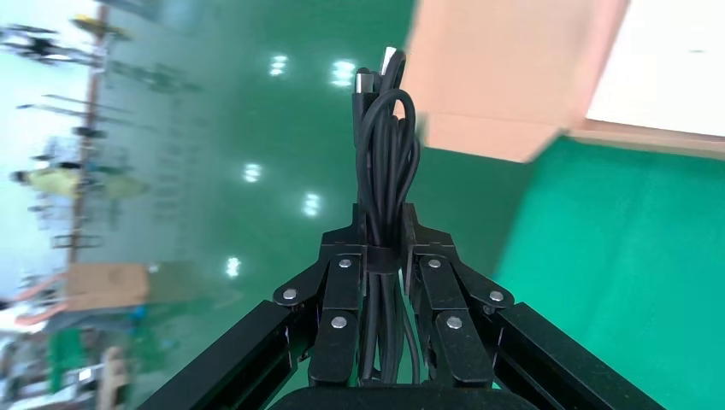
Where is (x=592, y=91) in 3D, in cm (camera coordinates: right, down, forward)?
(23.1, -11.9, 37.1)

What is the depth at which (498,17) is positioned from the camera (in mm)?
423

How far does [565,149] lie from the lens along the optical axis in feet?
1.32

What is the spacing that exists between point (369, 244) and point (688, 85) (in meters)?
0.36

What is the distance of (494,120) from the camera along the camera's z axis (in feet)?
1.38

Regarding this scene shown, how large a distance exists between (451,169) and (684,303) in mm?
275

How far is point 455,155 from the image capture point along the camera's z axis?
49.5cm

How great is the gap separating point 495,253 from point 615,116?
0.19 meters

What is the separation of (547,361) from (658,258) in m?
0.35

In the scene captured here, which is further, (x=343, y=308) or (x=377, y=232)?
(x=377, y=232)

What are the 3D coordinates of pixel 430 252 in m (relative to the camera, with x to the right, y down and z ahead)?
(0.023, 0.015, 0.130)

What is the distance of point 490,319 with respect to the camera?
104 millimetres

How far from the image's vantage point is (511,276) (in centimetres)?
44.0

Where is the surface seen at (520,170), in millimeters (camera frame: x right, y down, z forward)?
(184, -46, 435)

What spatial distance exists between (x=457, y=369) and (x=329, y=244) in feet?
0.23

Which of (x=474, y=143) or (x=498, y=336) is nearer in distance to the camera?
(x=498, y=336)

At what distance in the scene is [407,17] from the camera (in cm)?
55.9

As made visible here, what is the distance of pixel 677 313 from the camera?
33.5cm

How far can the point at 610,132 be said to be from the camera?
0.37 metres

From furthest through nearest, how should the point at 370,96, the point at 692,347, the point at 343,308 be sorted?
the point at 692,347
the point at 370,96
the point at 343,308

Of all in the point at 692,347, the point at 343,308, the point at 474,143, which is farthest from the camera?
the point at 474,143

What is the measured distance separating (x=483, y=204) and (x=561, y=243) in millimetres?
101

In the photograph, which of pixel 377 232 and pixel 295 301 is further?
pixel 377 232
